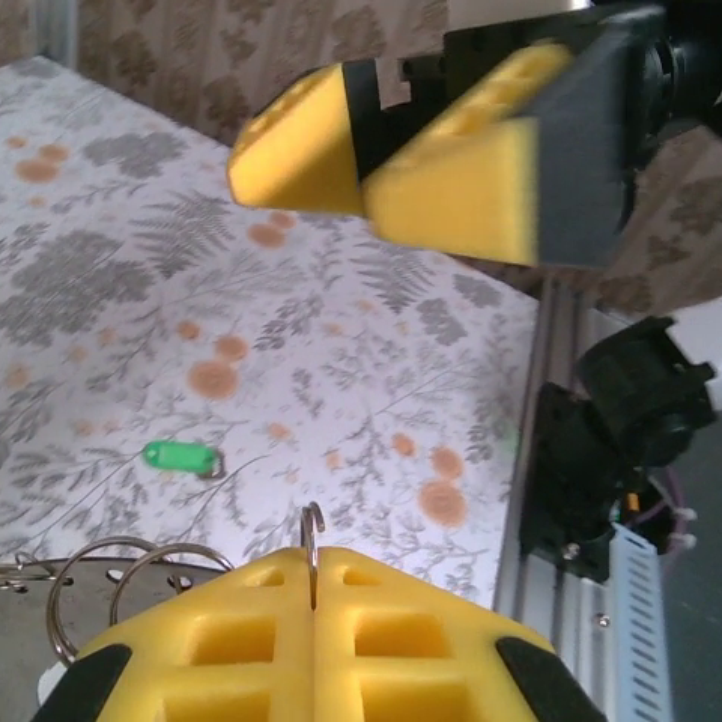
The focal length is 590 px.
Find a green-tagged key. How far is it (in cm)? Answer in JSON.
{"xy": [176, 455], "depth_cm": 40.6}
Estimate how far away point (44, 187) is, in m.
0.57
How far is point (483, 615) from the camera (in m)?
0.07
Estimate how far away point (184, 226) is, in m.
0.59
